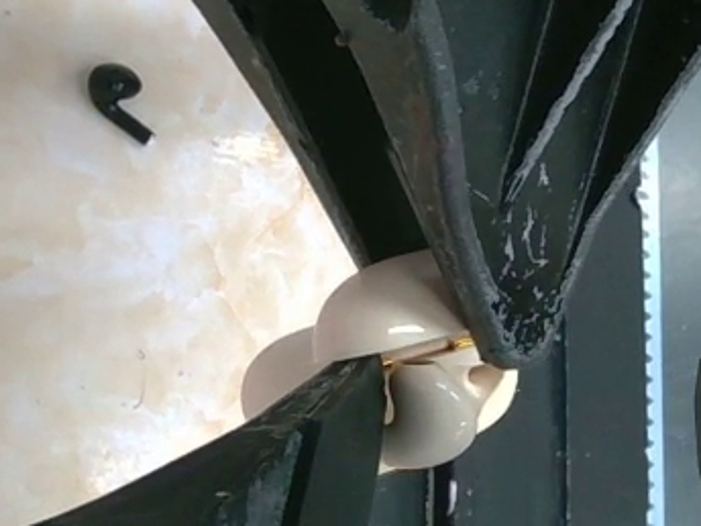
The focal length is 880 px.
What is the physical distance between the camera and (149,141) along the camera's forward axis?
0.354 m

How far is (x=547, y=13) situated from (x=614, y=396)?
1.134 feet

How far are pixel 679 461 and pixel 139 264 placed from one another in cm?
28.9

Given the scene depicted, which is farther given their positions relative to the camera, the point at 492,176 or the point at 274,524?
the point at 492,176

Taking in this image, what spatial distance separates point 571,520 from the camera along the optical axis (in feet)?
1.355

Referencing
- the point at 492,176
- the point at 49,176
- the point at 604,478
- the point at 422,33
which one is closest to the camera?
the point at 422,33

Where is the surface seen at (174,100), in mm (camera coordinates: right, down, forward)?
(-65, -63, 360)

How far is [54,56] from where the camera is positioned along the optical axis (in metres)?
0.344

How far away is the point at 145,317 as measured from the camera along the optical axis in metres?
0.348

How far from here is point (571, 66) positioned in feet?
0.384

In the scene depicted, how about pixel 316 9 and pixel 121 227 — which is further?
pixel 121 227

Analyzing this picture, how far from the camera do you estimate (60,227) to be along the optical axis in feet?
1.111

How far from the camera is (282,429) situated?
110 millimetres

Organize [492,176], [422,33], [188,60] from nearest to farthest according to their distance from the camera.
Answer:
1. [422,33]
2. [492,176]
3. [188,60]

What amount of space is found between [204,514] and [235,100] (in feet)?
0.981

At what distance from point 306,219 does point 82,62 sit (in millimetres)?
101

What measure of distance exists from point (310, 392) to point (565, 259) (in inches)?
1.90

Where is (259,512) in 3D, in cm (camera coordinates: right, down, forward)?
(-0.9, 2.6, 9.4)

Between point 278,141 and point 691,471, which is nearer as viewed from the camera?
point 278,141

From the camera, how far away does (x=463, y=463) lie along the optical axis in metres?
0.396

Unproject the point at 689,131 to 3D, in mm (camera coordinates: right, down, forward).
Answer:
(191, -75, 473)

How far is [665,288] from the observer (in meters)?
0.453

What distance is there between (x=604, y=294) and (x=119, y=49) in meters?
0.247
